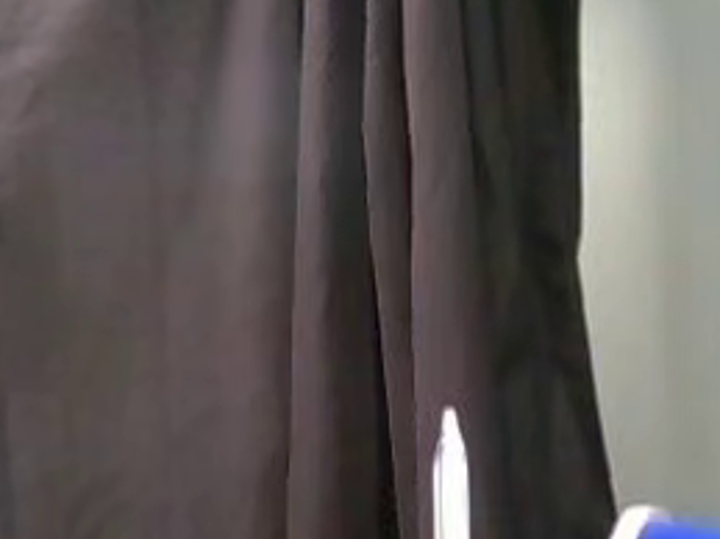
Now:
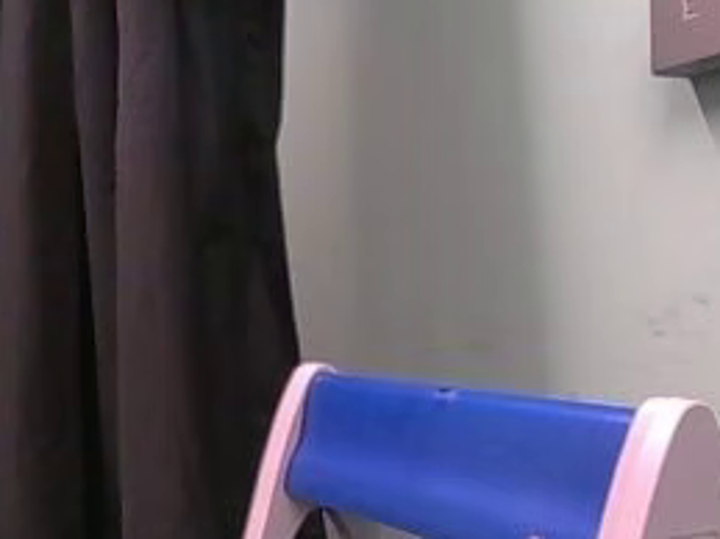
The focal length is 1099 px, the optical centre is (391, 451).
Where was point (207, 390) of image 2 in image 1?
[512, 525]
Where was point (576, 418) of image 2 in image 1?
out of view
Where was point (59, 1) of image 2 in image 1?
[354, 135]
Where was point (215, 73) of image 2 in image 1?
[512, 190]
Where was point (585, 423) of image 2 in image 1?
out of view
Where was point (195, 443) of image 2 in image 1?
out of view
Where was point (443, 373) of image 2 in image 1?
out of view
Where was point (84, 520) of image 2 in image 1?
out of view
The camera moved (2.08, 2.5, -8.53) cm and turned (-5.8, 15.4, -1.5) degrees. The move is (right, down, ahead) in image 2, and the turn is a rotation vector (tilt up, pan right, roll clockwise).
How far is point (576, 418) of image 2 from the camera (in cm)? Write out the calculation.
Match in image 1: out of view, so can't triangulate
Estimated depth ≈ 41.5 cm
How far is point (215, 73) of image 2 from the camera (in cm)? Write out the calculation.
Match in image 1: (512, 190)
Lens distortion: small
With the camera's turn undone = (512, 190) rotated by (5.8, -15.4, 1.5) degrees = (222, 66)
Disparity in x = 222 - 215 = 7 px, too small to triangulate
Estimated depth ≈ 107.8 cm
